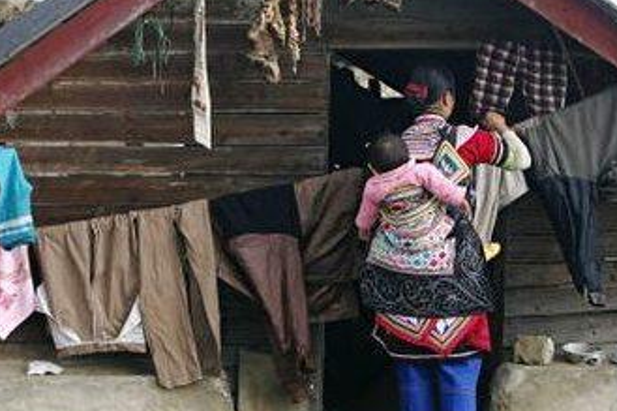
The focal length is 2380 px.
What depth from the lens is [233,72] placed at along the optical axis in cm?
1285

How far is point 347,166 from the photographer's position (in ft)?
53.7

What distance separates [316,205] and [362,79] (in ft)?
19.0

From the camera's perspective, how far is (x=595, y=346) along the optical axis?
1298cm

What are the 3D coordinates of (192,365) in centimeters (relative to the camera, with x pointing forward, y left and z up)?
(1247, 61, -83)

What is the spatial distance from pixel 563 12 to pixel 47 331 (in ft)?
10.6

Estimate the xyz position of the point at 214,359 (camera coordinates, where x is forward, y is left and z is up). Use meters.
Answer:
(12.53, 0.49, -0.81)

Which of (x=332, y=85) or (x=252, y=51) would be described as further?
(x=332, y=85)

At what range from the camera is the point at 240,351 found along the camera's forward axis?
12.8 metres

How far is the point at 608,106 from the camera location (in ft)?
40.6

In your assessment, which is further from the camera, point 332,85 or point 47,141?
point 332,85

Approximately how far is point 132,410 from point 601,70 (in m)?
3.07

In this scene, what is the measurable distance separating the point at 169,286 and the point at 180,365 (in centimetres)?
43

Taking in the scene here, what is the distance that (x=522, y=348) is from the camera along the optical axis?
41.6 feet

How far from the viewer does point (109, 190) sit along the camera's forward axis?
12.8m

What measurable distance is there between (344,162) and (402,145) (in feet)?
16.9

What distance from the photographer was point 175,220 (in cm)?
1258

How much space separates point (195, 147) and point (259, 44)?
2.72ft

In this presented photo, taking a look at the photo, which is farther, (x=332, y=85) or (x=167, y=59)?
(x=332, y=85)

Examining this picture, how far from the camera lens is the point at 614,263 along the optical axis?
42.7 feet

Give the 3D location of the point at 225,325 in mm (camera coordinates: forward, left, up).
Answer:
(12882, 445, -647)
